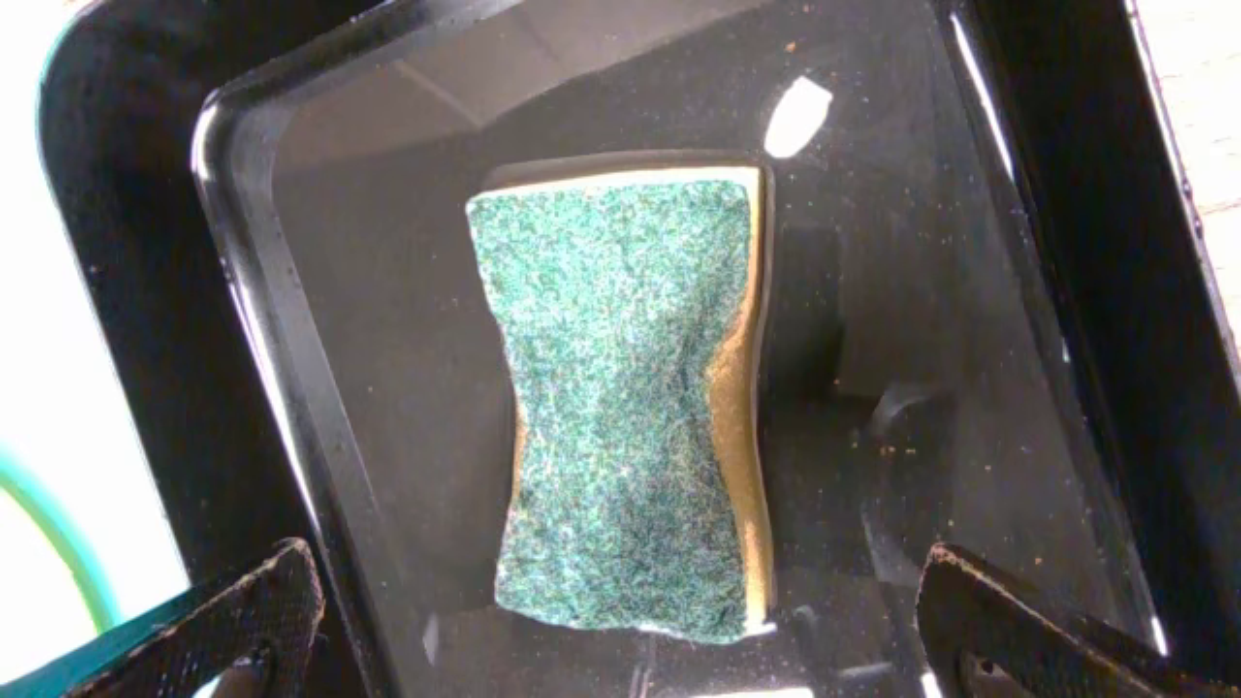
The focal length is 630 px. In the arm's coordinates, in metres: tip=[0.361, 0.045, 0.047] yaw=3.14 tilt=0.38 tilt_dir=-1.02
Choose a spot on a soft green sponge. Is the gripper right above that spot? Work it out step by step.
Soft green sponge: at (621, 398)
Going straight down, the gripper lands at: (643, 512)
Error right in the image ~ -0.005 m
Error up in the image ~ 0.022 m
Image right, in the arm's axes = (cos(yaw), sin(yaw)) = (cos(3.14), sin(3.14)) = (-1.000, 0.002)
Image up, in the arm's axes = (-sin(yaw), cos(yaw)) = (-0.002, -1.000)
Move = error right * image right + error up * image up = -0.005 * (-1.000, 0.002) + 0.022 * (-0.002, -1.000) = (0.005, -0.022) m
Target = tip + move = (0.361, 0.045) + (0.005, -0.022) = (0.366, 0.023) m
Distance to move = sqrt(0.005**2 + (-0.022)**2) = 0.023 m
Lined up (within 0.02 m)? 0.023 >= 0.02, so no
